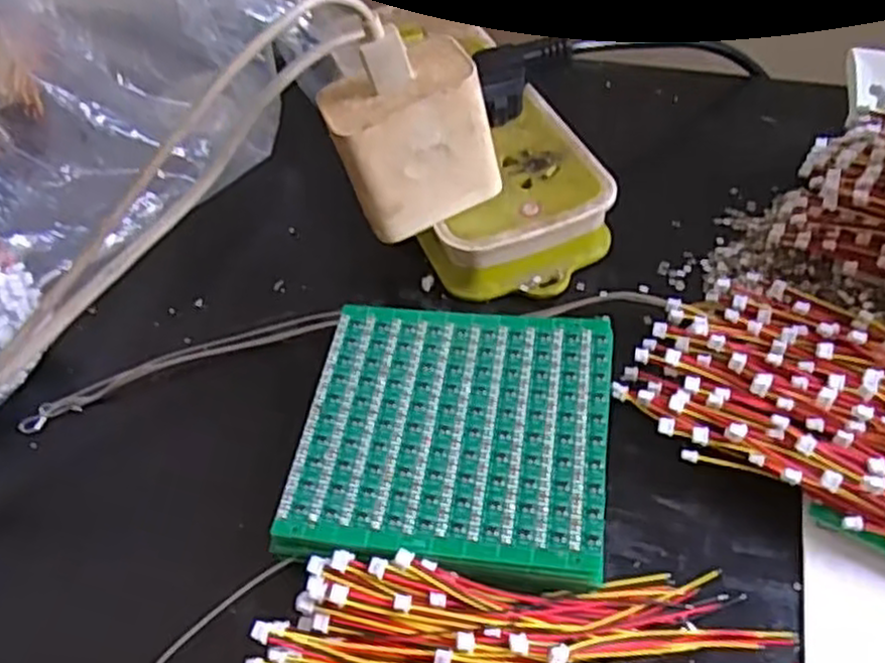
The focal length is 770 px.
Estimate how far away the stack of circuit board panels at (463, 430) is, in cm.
26.1
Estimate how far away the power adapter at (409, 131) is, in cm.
28.2
